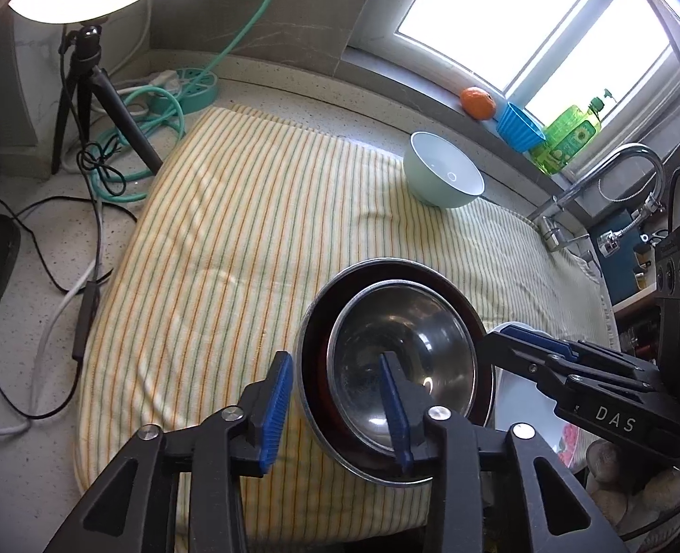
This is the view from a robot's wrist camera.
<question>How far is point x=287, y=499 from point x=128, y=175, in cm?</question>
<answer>34.7 cm.</answer>
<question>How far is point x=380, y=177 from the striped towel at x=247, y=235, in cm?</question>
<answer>18.3 cm.</answer>
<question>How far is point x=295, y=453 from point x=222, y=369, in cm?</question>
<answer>8.0 cm.</answer>
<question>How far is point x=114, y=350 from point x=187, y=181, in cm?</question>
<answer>16.4 cm.</answer>
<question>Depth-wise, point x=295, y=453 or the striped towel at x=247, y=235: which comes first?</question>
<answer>Point x=295, y=453.</answer>
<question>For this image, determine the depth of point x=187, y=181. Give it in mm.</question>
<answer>233 mm.</answer>
